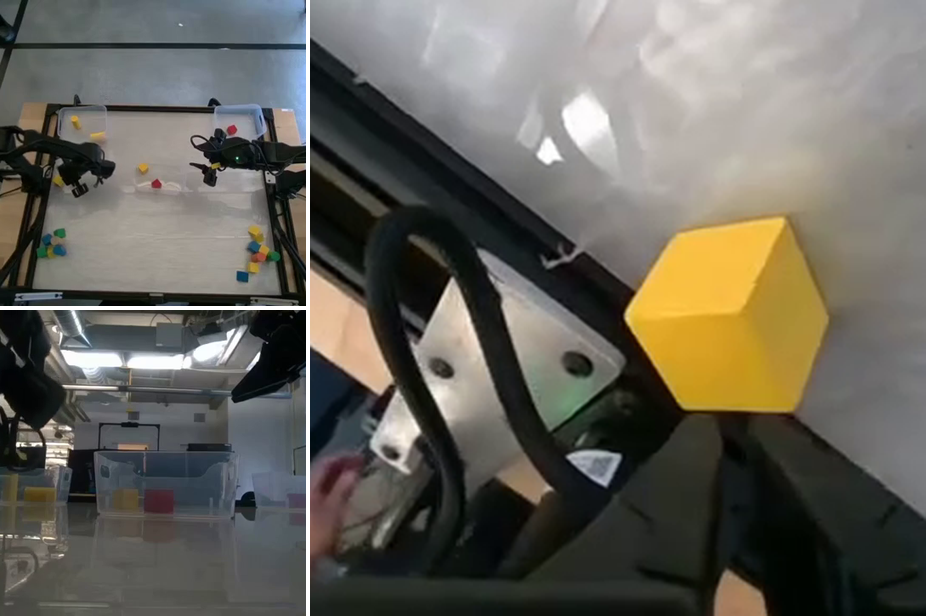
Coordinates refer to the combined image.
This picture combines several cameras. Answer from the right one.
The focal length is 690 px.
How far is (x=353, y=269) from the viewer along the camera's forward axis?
217mm

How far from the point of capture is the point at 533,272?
0.588ft

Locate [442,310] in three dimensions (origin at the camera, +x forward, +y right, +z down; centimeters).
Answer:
(19.7, -5.0, 0.1)

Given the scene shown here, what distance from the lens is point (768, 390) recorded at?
13.5cm

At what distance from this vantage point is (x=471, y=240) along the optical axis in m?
0.18

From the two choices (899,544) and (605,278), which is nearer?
(899,544)

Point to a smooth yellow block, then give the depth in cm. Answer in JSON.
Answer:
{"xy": [732, 318], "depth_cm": 12.8}

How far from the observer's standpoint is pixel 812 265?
0.509ft

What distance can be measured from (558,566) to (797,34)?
0.10 meters

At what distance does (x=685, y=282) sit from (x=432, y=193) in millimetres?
74

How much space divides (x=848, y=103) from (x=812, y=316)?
0.05 metres

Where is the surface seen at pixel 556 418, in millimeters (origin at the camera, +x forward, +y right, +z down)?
(204, -18, 33)

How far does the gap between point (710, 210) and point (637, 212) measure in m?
0.02

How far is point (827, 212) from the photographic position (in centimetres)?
14.3

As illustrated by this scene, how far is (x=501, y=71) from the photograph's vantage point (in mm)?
157

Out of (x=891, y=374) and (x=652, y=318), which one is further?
(x=891, y=374)

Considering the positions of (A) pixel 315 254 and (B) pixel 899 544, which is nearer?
(B) pixel 899 544

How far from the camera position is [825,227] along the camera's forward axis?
14.6 centimetres
